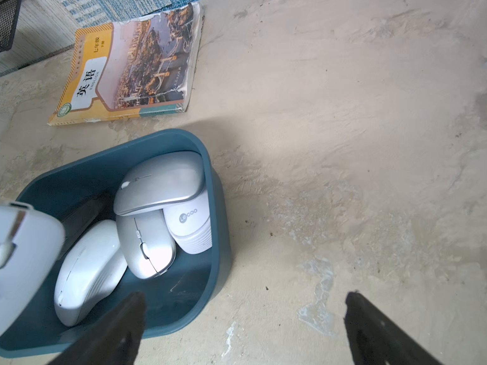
[request] Find the true width of the white mouse seen at 94,266. (in centimeters)
[reply] about 6.3cm
[request] Could you check which is nearer to the camera, the yellow textbook or the white mouse seen at 94,266?
[reply] the white mouse
